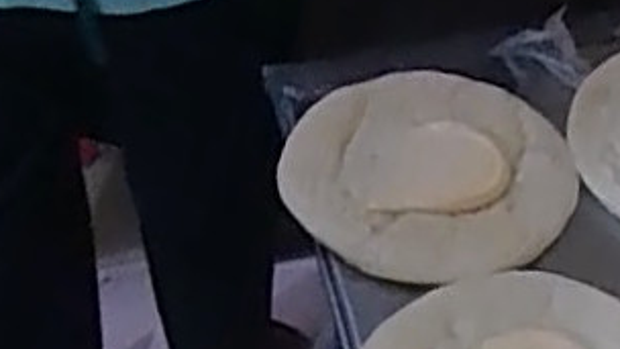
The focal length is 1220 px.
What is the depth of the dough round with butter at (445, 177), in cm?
85.7
